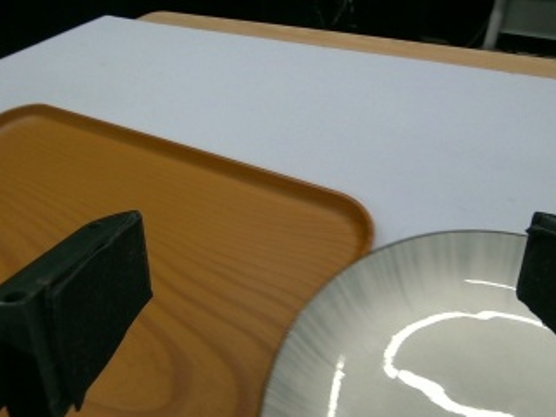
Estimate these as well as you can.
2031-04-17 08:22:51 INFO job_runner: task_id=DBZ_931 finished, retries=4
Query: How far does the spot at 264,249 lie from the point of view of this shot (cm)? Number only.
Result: 22.5
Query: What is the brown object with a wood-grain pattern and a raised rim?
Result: A tray
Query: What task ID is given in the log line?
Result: DBZ_931
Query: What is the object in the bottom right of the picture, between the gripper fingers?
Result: A round, shiny grey plate
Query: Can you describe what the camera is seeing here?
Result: A brown wood-grain tray and a shiny grey plate sit next to each other on a white surface. Dark gripper fingers show at the left and right edges. The background past the table is mostly dark.
